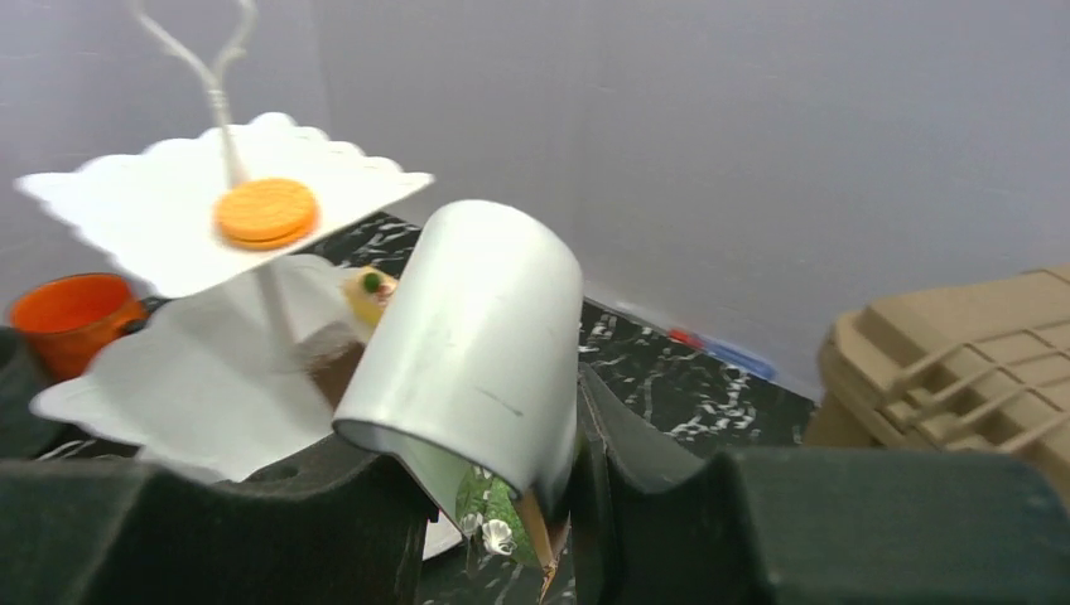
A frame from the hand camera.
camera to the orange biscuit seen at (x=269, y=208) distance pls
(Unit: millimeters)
264 millimeters.
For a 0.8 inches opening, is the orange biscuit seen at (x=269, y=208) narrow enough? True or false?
False.
